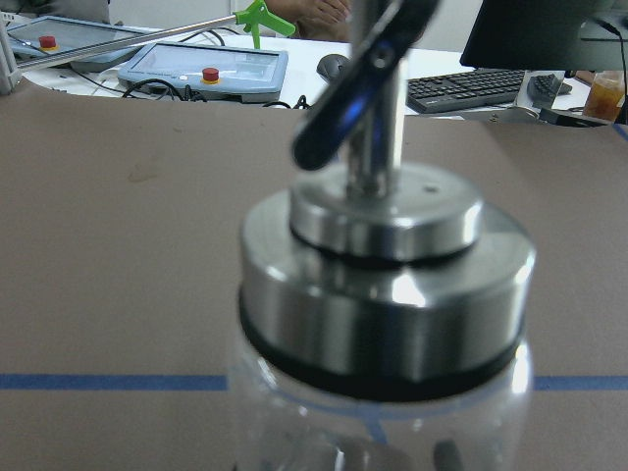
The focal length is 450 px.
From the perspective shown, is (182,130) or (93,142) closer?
(93,142)

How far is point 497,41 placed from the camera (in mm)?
663

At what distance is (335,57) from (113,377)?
0.895 metres

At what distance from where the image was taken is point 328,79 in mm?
966

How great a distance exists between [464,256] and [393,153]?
6.5 cm

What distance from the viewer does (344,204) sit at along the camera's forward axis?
21.1 centimetres

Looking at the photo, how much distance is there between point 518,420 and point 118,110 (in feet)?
1.671

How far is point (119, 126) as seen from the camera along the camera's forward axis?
1.650 feet

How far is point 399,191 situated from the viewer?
0.738ft

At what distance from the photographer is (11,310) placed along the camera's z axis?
0.292 m

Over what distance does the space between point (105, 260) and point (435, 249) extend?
248 millimetres

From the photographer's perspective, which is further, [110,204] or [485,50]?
[485,50]

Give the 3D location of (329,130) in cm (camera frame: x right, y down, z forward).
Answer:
(0.5, -3.8, 16.8)

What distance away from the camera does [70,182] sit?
412 millimetres

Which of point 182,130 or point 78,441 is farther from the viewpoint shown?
point 182,130

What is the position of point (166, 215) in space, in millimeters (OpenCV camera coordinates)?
(-127, -16, 387)

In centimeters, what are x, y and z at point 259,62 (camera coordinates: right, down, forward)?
(-11.4, -35.3, 93.3)

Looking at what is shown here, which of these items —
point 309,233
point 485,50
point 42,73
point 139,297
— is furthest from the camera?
point 42,73

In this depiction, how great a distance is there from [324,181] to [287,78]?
2.554ft

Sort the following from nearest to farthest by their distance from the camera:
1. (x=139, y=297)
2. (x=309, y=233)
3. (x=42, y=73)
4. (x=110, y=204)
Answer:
(x=309, y=233)
(x=139, y=297)
(x=110, y=204)
(x=42, y=73)

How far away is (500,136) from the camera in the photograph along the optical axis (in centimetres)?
57.8

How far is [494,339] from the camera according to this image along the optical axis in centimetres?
22.8

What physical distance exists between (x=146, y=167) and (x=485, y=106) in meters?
0.730
